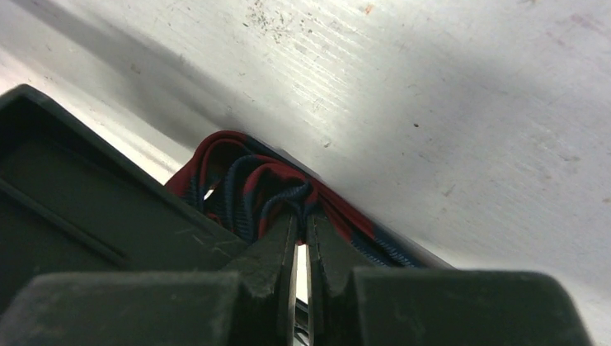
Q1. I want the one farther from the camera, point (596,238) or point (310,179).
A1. In terms of distance to the camera, between point (596,238) and point (310,179) the larger belongs to point (310,179).

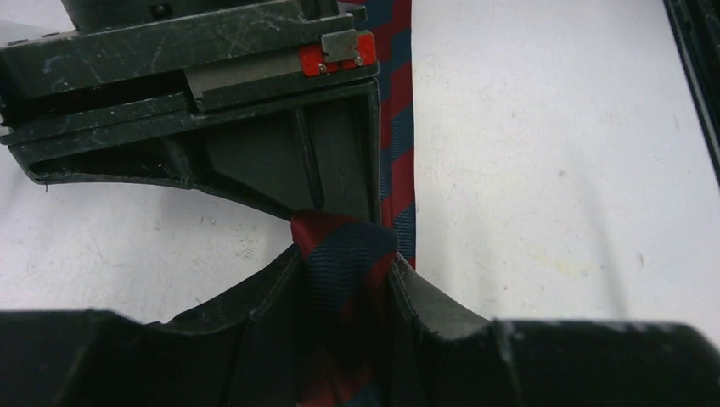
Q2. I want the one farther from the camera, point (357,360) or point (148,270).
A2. In terms of distance to the camera, between point (357,360) and point (148,270) the larger belongs to point (148,270).

